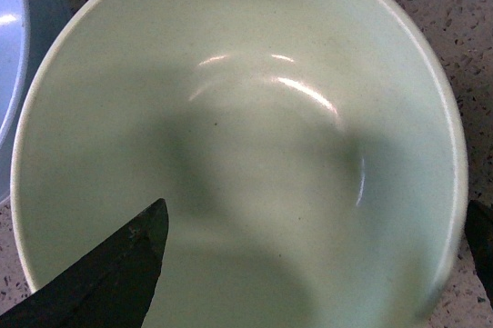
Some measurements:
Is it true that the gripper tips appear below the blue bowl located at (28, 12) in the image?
Yes.
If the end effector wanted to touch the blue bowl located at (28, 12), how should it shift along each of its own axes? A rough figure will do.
Left by 93 millimeters, up by 43 millimeters, forward by 49 millimeters.
